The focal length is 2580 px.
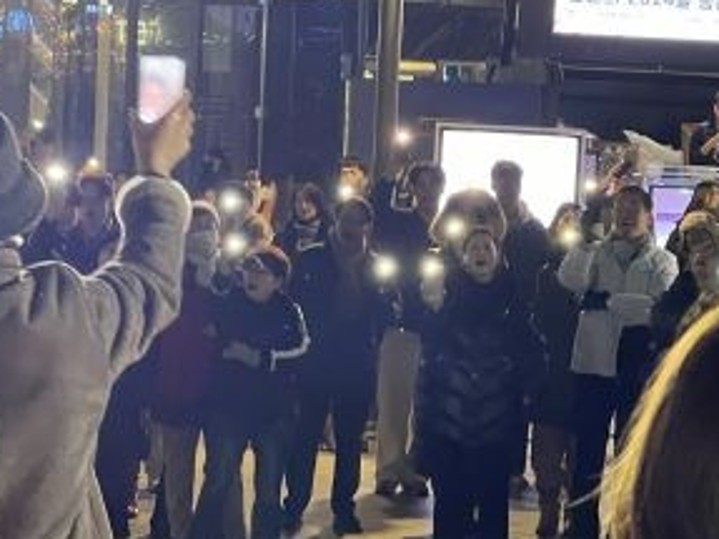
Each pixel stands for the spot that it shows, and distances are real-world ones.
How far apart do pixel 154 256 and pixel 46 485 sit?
0.68 m

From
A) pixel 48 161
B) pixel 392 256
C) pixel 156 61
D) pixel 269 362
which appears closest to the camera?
pixel 269 362

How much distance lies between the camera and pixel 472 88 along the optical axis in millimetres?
25761

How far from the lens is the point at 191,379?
42.7ft

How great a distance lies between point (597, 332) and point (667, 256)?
1.94 feet

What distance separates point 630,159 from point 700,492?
20782mm

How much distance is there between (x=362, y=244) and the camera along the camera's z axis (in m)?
14.9

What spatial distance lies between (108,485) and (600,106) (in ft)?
55.9

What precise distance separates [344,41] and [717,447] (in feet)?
112

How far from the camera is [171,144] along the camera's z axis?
19.1 ft

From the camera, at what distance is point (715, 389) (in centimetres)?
221

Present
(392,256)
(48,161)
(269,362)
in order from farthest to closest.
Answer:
1. (48,161)
2. (392,256)
3. (269,362)

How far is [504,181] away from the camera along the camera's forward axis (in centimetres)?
1646

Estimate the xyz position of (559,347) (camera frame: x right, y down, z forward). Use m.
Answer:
(1.10, 0.43, 14.13)

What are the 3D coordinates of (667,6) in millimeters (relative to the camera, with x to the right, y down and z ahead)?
(3483, -2975, 29110)

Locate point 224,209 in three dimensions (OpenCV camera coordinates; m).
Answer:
(-0.91, -0.40, 17.38)

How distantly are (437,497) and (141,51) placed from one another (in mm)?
20210

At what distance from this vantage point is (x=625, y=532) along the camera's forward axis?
230 cm

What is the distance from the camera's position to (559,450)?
14189mm

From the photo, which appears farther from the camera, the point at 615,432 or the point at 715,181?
the point at 715,181

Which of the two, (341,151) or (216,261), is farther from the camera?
(341,151)

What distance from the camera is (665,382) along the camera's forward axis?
7.51 ft
